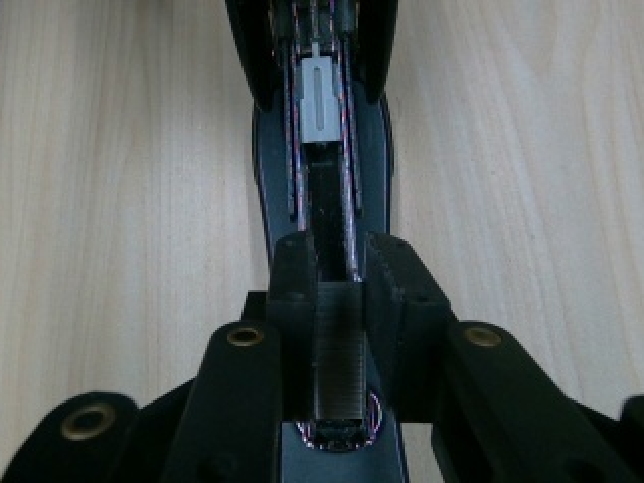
Query: Depth ordering question: the grey pusher block @ <320, 99> in front of pixel <224, 172> relative to the camera?
Result: yep
Query: Depth ordering question: pixel <453, 333> in front of pixel <188, 139> relative to the camera?
Result: yep
Query: Depth ordering question: pixel <170, 21> in front of pixel <264, 143> relative to the camera?
Result: nope
Query: What's the distance to pixel <141, 208> from the camera position? I need it in centimetres. Number only.
Result: 17.5
